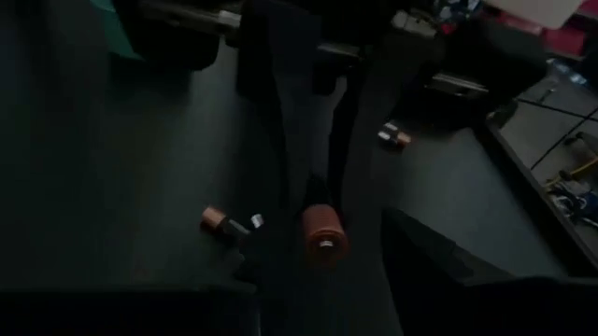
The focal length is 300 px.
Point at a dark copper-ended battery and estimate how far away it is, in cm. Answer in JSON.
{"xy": [327, 243], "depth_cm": 9.5}
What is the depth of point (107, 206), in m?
0.23
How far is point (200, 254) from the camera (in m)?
0.23
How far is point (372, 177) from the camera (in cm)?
34.7
